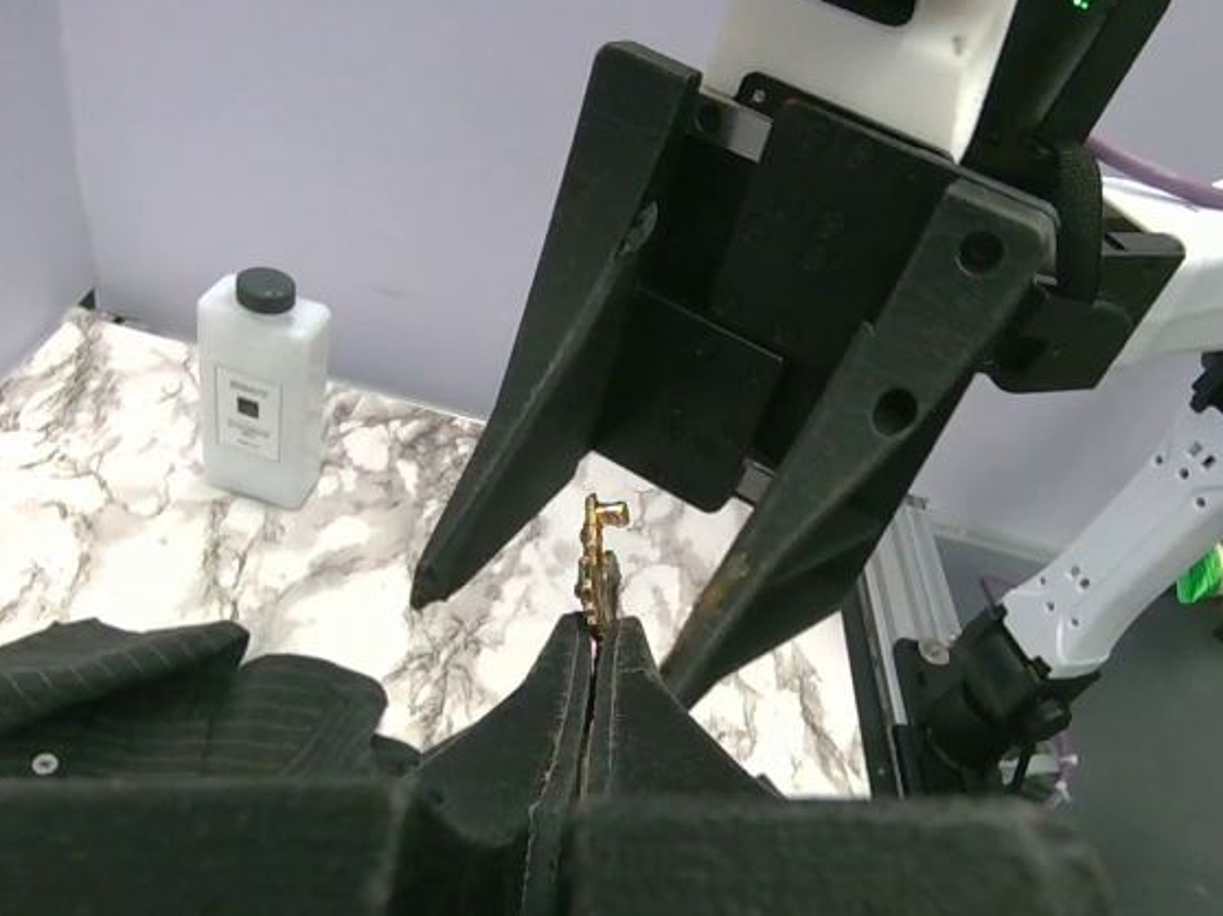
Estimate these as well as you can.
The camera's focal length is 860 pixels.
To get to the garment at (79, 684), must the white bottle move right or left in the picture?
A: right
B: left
B
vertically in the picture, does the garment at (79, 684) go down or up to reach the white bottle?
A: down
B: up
B
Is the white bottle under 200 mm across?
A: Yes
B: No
A
